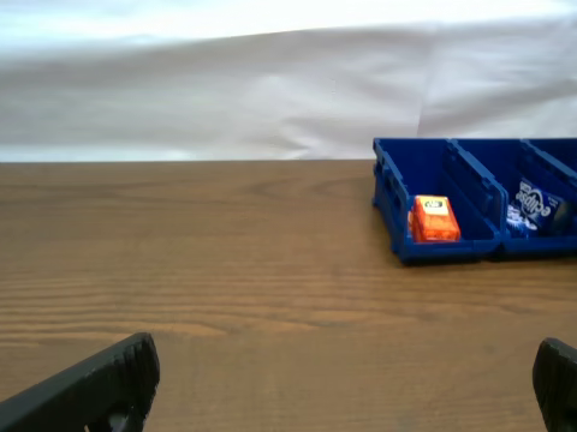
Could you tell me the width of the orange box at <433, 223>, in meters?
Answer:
0.046 meters
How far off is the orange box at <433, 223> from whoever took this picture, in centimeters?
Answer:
38.9 centimeters
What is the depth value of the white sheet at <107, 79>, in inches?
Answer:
20.5 inches
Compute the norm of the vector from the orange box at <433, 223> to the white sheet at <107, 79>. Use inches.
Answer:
18.4 inches
